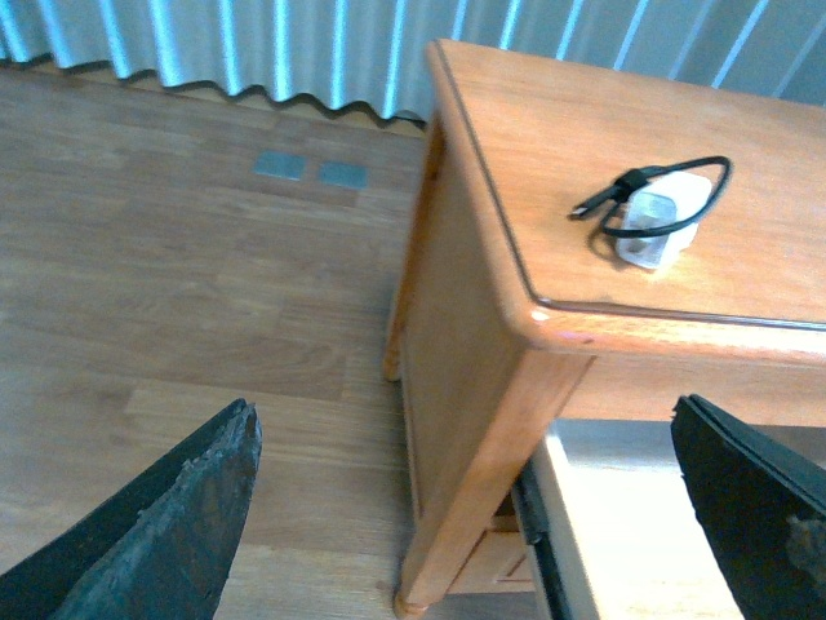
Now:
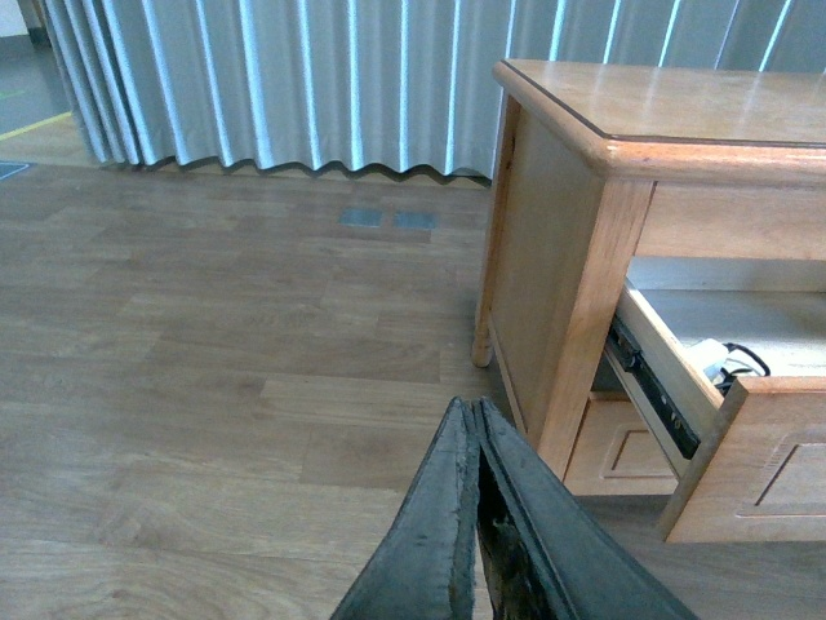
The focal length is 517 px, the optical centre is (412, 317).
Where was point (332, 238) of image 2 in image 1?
[241, 191]
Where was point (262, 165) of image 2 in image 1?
[166, 82]
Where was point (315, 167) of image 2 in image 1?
[232, 91]
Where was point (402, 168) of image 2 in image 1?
[334, 104]
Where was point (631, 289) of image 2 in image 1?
[550, 444]
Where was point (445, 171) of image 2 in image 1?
[385, 113]
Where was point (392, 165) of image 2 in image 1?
[324, 100]
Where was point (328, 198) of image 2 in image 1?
[243, 134]
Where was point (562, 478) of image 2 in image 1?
[450, 585]
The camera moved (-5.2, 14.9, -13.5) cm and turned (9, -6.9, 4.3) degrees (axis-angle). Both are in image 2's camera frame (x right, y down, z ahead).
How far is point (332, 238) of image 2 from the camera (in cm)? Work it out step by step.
Match in image 1: (241, 191)
Lens distortion: small
Without the rotation = (241, 191) rotated by (-9, 6.9, -4.3) degrees = (305, 287)
Disparity in y = 287 - 238 = 49 px
Pixels from centre = 287 - 317 = -30 px
Depth = (focal length · move down - pixels from centre · move ahead) / disparity = (517 · 14.9 - (-30) · (-13.5)) / 49 = (7703.3 - 405) / 49 = 7298.3 / 49 = 148.9 cm
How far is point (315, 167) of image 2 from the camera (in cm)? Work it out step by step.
Match in image 1: (232, 91)
Lens distortion: small
Without the rotation = (232, 91) rotated by (-9, 6.9, -4.3) degrees = (295, 198)
Disparity in y = 198 - 167 = 31 px
Pixels from centre = 198 - 317 = -119 px
Depth = (focal length · move down - pixels from centre · move ahead) / disparity = (517 · 14.9 - (-119) · (-13.5)) / 31 = (7703.3 - 1606.5) / 31 = 6096.8 / 31 = 196.7 cm
